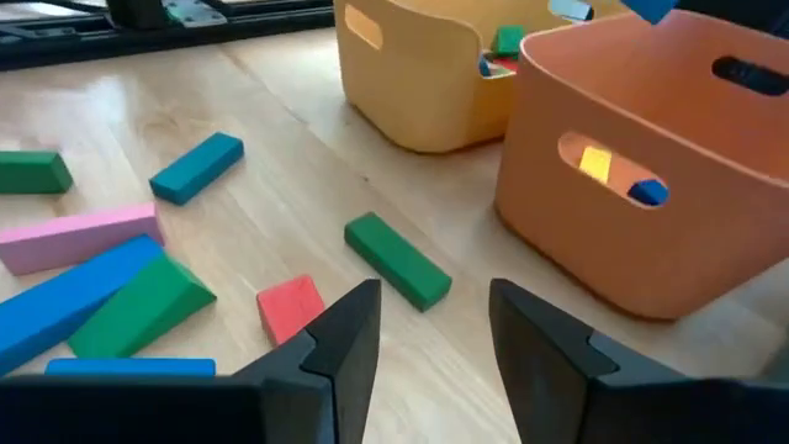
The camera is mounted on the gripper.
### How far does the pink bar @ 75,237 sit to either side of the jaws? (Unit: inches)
7.3 inches left

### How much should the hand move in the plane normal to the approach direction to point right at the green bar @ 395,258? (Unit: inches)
0.5 inches left, 2.0 inches down

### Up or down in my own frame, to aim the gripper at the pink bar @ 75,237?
down

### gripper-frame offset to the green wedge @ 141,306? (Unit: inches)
5.5 inches left, 2.1 inches down, 3.0 inches forward

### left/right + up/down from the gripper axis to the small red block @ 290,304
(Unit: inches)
2.6 inches left, 2.1 inches down

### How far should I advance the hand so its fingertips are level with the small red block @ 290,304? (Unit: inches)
3.1 inches

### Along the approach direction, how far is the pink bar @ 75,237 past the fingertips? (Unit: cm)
10.3 centimetres

